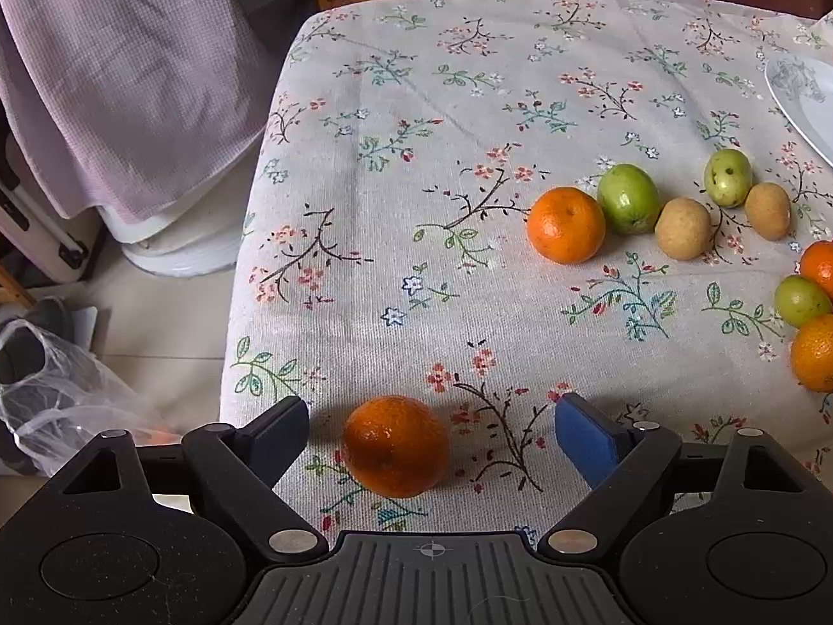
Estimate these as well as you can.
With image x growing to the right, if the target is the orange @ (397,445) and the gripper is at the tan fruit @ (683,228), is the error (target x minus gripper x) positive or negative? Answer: negative
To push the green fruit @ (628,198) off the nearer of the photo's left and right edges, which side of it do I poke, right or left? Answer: left
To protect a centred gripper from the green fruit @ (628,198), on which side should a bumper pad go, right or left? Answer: right
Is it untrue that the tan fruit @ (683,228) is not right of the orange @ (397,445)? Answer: yes
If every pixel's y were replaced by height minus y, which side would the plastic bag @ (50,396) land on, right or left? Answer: left
